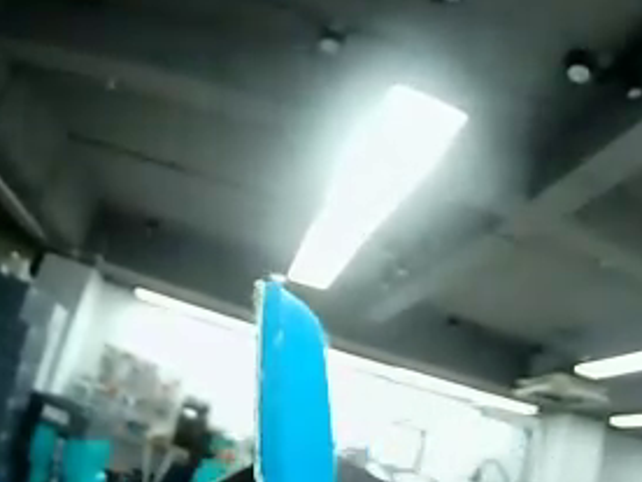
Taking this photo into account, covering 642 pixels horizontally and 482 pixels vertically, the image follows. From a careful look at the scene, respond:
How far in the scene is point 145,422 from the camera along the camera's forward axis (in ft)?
13.859

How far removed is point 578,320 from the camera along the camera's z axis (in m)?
3.856

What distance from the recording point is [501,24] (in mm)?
1916

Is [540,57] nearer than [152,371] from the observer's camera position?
Yes

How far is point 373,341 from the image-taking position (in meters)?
4.578

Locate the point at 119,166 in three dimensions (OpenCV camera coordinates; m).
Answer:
(-1.596, -0.619, 3.682)

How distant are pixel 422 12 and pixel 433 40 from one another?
0.551 ft

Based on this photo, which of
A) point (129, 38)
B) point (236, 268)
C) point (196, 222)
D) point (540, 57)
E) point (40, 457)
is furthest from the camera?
point (236, 268)

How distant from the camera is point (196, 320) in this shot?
188.45 inches

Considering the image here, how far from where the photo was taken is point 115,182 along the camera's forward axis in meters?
3.929

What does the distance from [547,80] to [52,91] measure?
3.069 m

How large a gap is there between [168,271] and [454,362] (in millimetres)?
2904

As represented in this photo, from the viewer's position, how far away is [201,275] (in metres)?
4.564

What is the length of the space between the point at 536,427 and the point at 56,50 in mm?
5309

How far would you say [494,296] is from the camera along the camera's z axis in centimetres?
395.5

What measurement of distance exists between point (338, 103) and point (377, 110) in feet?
3.157

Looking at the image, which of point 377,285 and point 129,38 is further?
point 377,285

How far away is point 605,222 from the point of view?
2667mm

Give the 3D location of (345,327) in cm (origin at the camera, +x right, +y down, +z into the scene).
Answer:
(23.4, 81.1, 460.8)

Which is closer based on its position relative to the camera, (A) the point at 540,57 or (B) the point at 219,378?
(A) the point at 540,57

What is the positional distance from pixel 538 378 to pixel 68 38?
15.759ft

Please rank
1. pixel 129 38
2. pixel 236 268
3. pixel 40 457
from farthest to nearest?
pixel 236 268
pixel 129 38
pixel 40 457

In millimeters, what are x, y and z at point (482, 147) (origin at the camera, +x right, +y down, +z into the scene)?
(915, -538, 2663)
